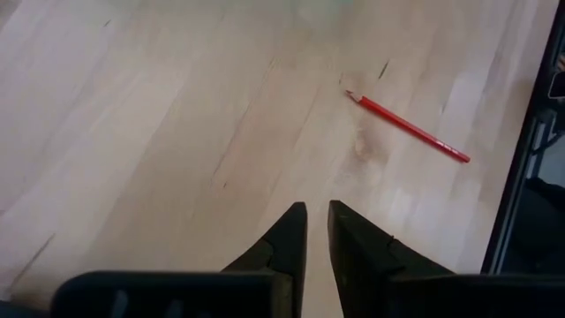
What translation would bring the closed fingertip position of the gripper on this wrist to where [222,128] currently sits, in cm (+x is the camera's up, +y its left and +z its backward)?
(4.4, 5.6, -10.1)

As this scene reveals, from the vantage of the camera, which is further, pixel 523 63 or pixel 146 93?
pixel 523 63

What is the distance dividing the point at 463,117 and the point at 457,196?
0.091 meters

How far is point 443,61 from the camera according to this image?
30.9 centimetres

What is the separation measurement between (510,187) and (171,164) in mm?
401

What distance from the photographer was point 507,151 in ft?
1.180

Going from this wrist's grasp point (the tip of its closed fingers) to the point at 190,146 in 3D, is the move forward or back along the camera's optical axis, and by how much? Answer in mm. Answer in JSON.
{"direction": "forward", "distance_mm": 91}

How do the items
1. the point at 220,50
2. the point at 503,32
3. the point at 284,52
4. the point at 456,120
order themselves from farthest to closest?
the point at 503,32 → the point at 456,120 → the point at 284,52 → the point at 220,50

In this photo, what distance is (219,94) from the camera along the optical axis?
20.9 cm

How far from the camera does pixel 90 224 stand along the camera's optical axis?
17.9 cm

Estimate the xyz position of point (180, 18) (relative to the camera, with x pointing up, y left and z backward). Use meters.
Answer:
(0.099, 0.073, -0.197)

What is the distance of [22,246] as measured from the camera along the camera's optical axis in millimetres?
166

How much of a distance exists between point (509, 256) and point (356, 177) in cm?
24.4

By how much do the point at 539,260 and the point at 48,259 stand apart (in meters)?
0.504

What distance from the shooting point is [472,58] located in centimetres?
33.0

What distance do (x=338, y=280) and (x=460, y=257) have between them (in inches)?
12.05

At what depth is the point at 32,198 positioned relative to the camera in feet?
0.544

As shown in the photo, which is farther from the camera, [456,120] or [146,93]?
[456,120]

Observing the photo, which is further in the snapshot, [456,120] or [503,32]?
[503,32]

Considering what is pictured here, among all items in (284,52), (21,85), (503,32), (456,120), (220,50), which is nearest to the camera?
(21,85)

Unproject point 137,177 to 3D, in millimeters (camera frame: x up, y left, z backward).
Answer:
(-11, 97, -187)

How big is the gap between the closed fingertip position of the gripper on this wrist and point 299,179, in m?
0.128

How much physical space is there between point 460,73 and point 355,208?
0.673 feet

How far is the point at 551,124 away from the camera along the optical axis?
1.205 ft

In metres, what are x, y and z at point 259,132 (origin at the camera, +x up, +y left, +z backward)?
(0.022, 0.020, -0.222)

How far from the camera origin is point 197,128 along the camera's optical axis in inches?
7.98

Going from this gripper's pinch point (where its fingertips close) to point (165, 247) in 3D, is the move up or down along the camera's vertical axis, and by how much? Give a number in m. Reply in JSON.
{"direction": "down", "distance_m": 0.040}
